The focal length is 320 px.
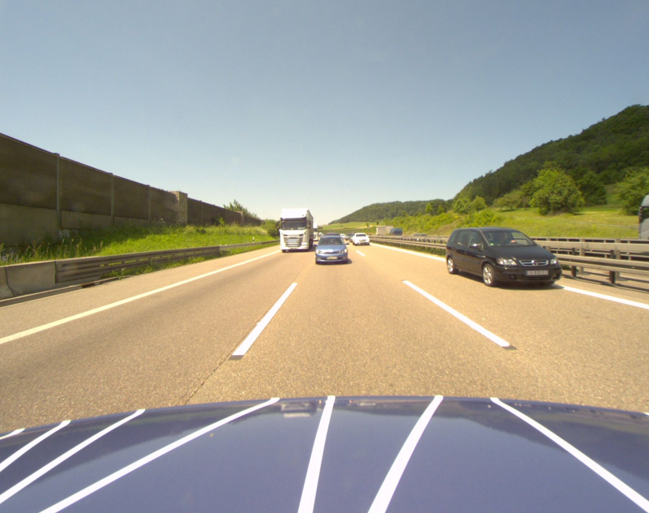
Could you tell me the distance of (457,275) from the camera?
11.7 metres

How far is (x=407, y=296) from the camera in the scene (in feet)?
26.9

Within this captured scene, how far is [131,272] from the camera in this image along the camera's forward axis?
13.8 m

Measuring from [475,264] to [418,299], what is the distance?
8.34 ft

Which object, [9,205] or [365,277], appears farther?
[9,205]

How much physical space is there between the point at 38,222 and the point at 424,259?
1912 cm

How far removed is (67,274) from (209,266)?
762 cm

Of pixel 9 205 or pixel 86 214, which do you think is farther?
pixel 86 214

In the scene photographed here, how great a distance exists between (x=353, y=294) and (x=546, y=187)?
82.6m

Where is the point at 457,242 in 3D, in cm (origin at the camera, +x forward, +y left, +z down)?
(1076, -457, -51)

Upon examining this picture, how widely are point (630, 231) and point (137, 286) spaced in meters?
44.0

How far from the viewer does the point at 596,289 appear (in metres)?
8.51

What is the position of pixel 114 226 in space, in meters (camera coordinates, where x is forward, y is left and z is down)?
(20.49, 13.31, -1.95)

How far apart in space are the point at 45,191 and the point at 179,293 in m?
11.3

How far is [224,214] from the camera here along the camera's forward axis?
46805mm

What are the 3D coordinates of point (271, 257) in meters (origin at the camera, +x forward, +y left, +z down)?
(23.81, 3.86, 0.00)

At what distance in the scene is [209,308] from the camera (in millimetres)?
7634

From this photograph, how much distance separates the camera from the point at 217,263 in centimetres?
1961

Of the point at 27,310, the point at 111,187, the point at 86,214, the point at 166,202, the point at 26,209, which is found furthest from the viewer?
the point at 166,202

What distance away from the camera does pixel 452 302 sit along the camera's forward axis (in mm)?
7345

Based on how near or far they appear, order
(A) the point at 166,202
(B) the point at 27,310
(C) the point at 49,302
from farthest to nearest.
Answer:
1. (A) the point at 166,202
2. (C) the point at 49,302
3. (B) the point at 27,310

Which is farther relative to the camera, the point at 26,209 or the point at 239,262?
the point at 239,262

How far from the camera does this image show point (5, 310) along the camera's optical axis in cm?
813
